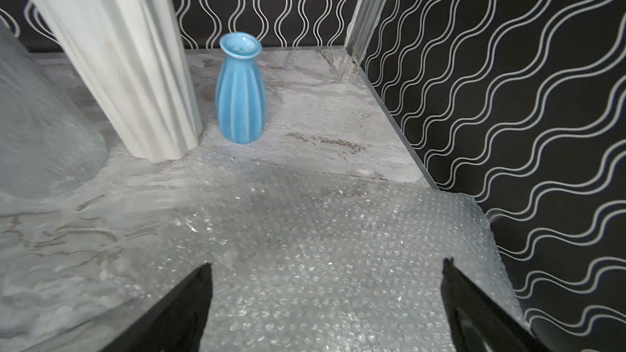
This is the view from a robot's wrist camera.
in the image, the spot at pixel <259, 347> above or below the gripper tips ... below
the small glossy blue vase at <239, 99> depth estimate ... 25.9 cm
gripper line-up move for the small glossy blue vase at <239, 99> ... left 10.2 cm; up 1.5 cm
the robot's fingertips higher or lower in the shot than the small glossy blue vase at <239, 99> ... lower
